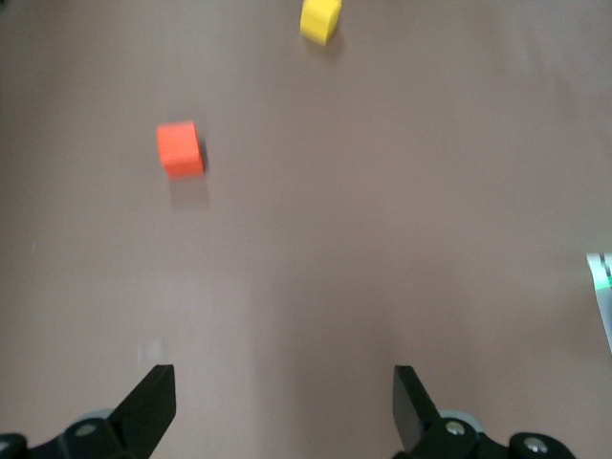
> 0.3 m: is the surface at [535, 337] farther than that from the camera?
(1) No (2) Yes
(2)
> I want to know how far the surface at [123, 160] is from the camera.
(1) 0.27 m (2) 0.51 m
(2)
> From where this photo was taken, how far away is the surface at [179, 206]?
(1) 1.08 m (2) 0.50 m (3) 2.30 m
(2)
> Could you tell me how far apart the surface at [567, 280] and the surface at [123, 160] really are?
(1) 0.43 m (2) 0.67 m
(2)
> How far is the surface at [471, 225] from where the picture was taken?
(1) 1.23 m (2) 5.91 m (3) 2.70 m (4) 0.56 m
(4)
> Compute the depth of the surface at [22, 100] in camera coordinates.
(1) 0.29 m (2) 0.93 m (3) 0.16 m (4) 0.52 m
(4)
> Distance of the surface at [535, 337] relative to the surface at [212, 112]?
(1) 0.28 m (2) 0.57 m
(2)
